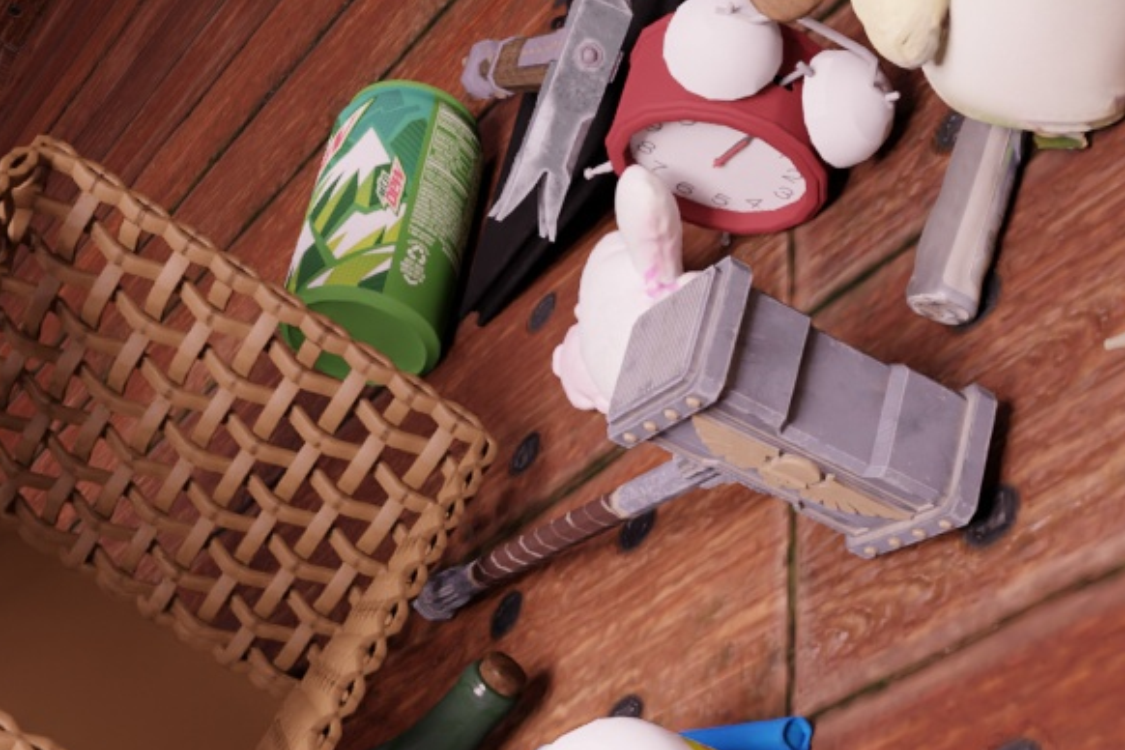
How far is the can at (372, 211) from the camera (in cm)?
91.2
